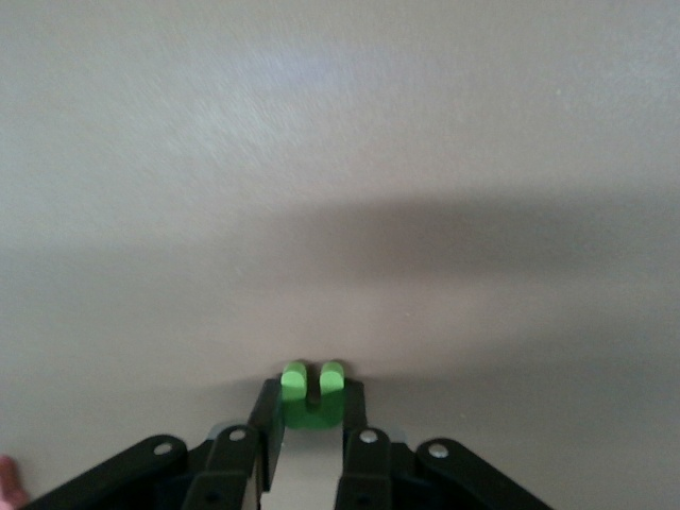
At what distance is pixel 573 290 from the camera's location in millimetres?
147

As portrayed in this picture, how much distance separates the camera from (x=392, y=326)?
0.155 metres

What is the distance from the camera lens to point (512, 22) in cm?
13.3

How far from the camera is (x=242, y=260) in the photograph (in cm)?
15.6

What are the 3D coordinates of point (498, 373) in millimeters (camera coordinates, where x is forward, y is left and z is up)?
(156, -59, -44)

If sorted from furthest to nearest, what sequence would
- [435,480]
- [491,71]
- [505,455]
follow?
1. [505,455]
2. [491,71]
3. [435,480]

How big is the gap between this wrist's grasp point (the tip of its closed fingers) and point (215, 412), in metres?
0.042

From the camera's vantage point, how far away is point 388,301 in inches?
6.06

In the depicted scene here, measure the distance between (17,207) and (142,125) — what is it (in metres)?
0.062

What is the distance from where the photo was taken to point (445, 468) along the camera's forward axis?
0.102 m

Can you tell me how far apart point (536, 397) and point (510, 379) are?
0.041ft

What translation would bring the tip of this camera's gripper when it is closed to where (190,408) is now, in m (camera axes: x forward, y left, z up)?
(0.005, 0.052, -0.003)

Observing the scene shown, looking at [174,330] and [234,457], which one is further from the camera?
[174,330]

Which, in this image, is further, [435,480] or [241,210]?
[241,210]

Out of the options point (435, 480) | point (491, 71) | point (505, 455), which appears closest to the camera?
point (435, 480)

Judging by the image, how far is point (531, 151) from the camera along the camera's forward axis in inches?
5.51

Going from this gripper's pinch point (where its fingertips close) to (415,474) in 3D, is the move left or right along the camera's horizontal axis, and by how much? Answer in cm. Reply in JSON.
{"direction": "right", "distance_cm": 3.0}

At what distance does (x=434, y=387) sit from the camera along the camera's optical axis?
159 mm

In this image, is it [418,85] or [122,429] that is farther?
[122,429]

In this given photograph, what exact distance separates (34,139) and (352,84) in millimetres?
121

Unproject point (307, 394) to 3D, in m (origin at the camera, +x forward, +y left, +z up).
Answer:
(0.159, 0.014, -0.053)

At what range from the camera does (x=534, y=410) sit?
0.157 metres

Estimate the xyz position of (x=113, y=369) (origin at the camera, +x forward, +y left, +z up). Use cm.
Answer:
(16.9, 9.5, -4.7)

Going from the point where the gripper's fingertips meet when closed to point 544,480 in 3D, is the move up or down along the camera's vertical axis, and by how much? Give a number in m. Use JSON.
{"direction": "down", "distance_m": 0.030}

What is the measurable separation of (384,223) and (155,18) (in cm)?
10.8

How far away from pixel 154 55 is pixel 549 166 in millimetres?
144

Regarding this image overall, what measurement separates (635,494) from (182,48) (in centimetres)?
24.0
